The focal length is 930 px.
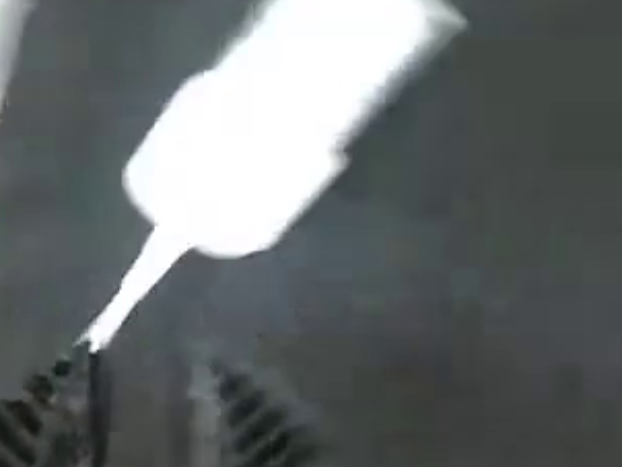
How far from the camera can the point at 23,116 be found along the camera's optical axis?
0.144m

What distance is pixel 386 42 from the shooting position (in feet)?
0.450

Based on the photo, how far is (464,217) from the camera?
15.1 centimetres

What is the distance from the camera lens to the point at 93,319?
16.2cm

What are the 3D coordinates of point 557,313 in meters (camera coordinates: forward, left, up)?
(0.159, -0.039, -0.013)

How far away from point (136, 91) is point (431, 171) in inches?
1.84

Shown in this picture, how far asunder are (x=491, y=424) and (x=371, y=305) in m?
0.033

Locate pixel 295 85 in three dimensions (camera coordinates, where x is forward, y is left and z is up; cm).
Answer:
(14.1, 0.2, 2.2)

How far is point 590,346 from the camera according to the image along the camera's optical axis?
0.162m

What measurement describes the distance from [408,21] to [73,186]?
0.058 metres

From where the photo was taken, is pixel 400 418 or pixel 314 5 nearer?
pixel 314 5

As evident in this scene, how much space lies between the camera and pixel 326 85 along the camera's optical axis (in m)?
0.140

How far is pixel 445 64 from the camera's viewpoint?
139mm

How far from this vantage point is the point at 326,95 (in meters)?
0.141

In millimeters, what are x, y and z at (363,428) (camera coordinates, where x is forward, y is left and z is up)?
(172, -9, -36)

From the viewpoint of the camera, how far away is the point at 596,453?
0.173m

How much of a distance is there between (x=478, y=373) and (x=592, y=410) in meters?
0.020

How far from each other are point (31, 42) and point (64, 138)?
0.053 feet

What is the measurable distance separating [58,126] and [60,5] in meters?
0.019

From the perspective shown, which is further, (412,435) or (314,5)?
(412,435)
